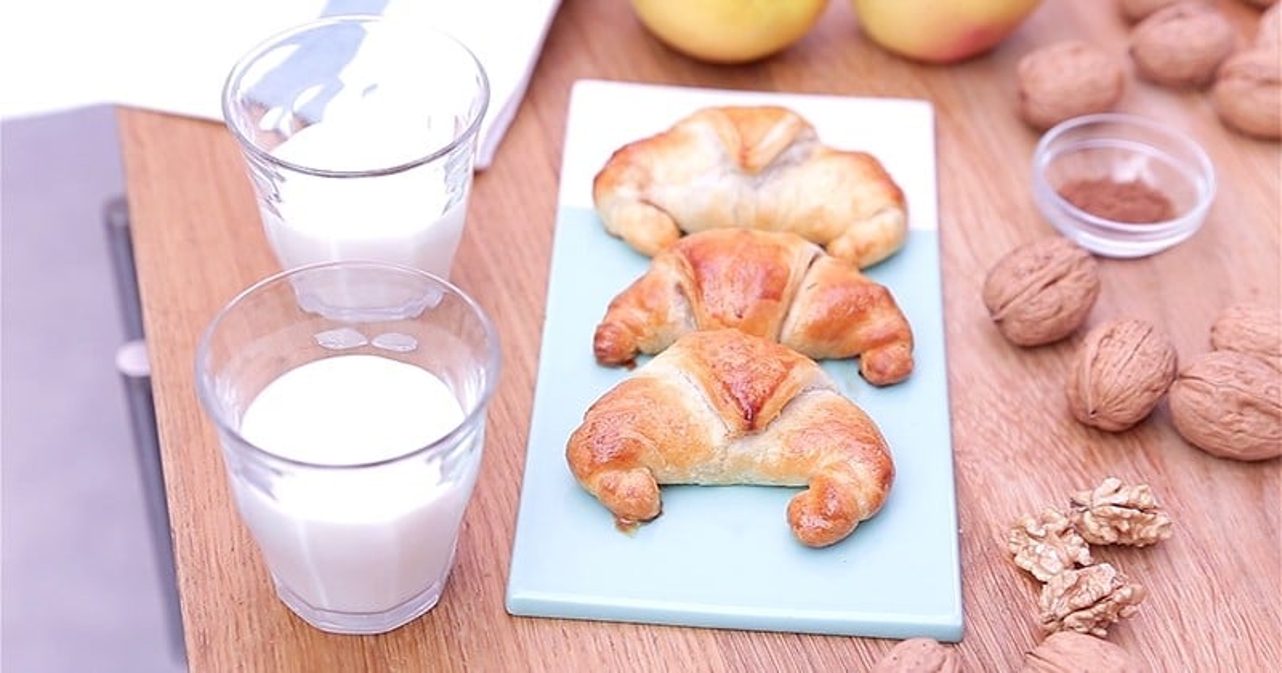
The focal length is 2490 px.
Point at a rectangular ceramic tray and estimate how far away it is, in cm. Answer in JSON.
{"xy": [737, 523], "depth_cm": 76.4}
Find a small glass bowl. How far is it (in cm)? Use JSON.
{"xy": [1122, 165], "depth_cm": 91.3}
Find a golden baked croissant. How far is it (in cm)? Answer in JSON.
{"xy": [733, 435], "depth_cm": 76.2}
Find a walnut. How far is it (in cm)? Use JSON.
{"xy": [1120, 374], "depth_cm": 79.5}
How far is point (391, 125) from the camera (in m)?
0.84
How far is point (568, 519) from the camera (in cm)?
76.5
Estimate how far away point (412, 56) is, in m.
0.84
